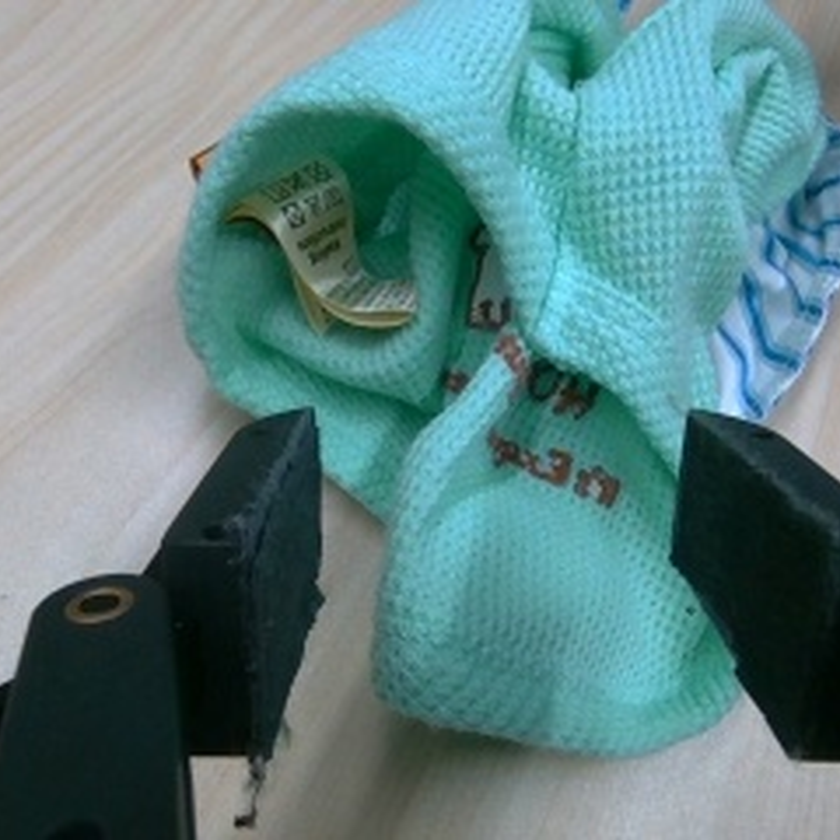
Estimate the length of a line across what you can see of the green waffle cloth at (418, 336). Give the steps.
True span ≈ 10.6 cm
Opposite edges: (179, 299), (715, 383)
Span in the image = √((715 - 179)² + (383 - 299)²) = 543 px
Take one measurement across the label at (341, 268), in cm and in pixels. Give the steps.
True span ≈ 3.4 cm
Opposite edges: (275, 180), (386, 328)
Span in the image = √((386 - 275)² + (328 - 180)²) = 185 px
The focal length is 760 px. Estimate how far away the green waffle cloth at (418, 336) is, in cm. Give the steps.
Depth = focal length · true span / span in the image = 760 · 10.6 / 543 = 14.8 cm
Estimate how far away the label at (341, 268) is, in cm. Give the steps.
Depth = focal length · true span / span in the image = 760 · 3.4 / 185 = 14.0 cm
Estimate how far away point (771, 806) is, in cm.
14.3
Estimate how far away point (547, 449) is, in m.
0.15
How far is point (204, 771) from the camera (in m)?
0.13
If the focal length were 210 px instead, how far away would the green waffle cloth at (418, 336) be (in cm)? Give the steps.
Depth = focal length · true span / span in the image = 210 · 10.6 / 543 = 4.1 cm
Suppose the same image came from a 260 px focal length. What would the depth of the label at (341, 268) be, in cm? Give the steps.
Depth = focal length · true span / span in the image = 260 · 3.4 / 185 = 4.8 cm
